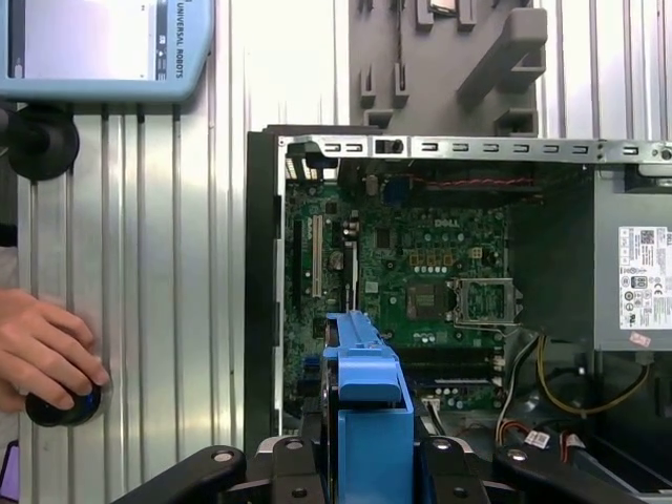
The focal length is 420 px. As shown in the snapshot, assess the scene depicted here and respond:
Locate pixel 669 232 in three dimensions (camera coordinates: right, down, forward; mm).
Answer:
(253, -18, 310)

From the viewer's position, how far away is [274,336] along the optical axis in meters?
0.29

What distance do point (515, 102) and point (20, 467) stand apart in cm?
68.3

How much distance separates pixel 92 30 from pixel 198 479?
0.50 meters

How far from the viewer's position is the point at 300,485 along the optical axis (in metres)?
0.09

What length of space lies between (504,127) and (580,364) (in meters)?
0.28

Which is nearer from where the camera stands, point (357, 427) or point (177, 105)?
point (357, 427)

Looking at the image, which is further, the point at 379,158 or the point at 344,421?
the point at 379,158

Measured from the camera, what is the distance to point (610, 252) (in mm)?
309

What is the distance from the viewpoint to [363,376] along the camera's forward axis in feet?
0.40

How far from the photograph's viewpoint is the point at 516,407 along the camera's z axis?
1.471ft

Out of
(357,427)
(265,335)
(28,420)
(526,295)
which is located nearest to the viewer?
(357,427)

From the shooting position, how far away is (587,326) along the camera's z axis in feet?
1.04

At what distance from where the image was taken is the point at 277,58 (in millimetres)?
470

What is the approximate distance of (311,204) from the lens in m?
0.45

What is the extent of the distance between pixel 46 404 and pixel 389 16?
1.775 feet

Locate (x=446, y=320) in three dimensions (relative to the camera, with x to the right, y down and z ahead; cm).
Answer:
(12.1, 6.8, 44.4)

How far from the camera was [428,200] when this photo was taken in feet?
1.21

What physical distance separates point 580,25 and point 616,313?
36.2cm

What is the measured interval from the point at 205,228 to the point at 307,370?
19.1 cm

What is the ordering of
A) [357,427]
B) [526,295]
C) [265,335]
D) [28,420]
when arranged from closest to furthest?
[357,427], [265,335], [526,295], [28,420]

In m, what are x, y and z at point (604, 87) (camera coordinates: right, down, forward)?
(0.313, -0.195, 0.476)
